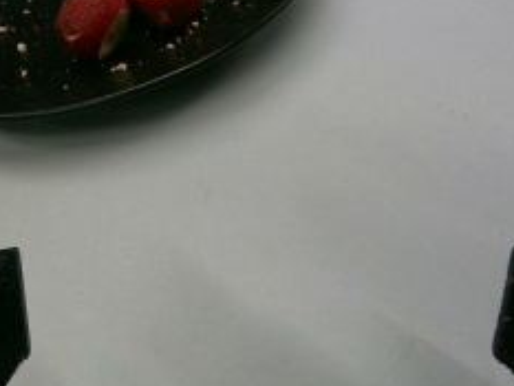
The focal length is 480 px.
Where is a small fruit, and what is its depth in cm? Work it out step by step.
Position in the image: (91, 25)
Edge pixels: (61, 5), (122, 36)
Apparent span = √((122 − 61)² + (36 − 5)²) = 68 px
Actual span ≈ 2.5 cm
Depth = focal length × actual span ÷ apparent span = 480 × 2.5 ÷ 68 = 17.6 cm
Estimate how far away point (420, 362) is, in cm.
11.9
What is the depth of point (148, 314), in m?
0.141
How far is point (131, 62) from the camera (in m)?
0.193
